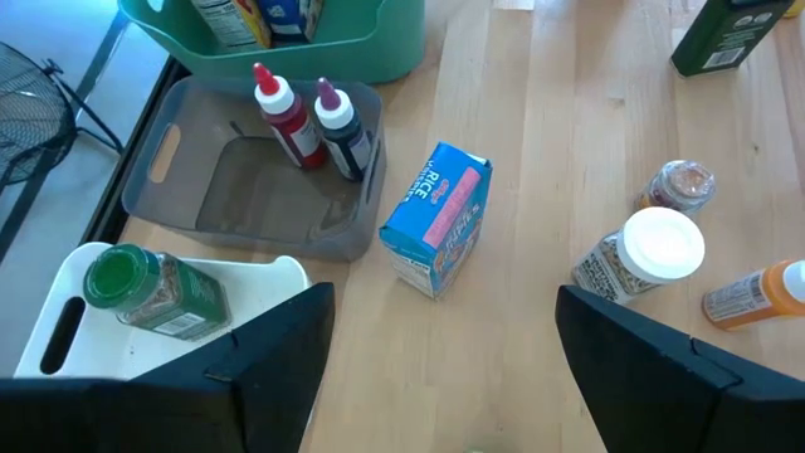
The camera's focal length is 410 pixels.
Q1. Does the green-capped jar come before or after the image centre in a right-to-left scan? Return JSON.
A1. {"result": "after"}

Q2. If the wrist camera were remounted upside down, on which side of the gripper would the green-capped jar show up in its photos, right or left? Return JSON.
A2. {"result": "right"}

